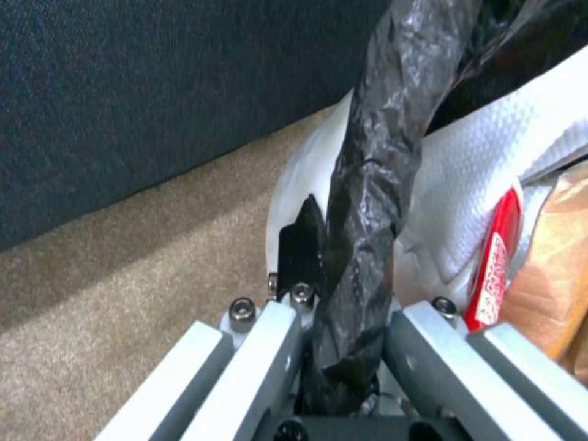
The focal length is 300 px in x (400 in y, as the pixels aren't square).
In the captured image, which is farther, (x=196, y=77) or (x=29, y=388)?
(x=29, y=388)

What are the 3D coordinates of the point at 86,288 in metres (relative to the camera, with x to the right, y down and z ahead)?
(-0.242, 0.060, 0.347)

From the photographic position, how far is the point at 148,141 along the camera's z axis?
16.9 cm

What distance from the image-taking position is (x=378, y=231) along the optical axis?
7.9cm

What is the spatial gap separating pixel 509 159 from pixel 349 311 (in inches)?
3.95

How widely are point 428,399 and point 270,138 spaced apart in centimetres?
43.0

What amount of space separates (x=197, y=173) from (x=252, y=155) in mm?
85

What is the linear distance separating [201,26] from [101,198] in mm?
108

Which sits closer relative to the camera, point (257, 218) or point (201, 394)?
point (201, 394)

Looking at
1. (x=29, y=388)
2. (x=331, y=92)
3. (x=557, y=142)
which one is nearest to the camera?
(x=557, y=142)

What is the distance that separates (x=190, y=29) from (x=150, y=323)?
306mm

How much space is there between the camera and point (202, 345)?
0.079 meters

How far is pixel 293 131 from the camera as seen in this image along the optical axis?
496 mm

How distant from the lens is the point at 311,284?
0.341 ft

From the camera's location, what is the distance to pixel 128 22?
0.115 m

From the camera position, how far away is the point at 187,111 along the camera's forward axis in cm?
16.8

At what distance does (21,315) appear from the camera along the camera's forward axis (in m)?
0.321

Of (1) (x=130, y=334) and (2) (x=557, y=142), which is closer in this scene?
(2) (x=557, y=142)

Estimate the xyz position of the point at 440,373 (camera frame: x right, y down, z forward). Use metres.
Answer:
(0.036, 0.028, 0.072)

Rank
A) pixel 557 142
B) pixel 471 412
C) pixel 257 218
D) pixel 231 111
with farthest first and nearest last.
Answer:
pixel 257 218, pixel 231 111, pixel 557 142, pixel 471 412

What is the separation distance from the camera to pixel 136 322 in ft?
1.169

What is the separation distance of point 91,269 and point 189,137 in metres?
0.255

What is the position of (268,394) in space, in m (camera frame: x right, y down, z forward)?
(-0.006, 0.032, 0.072)
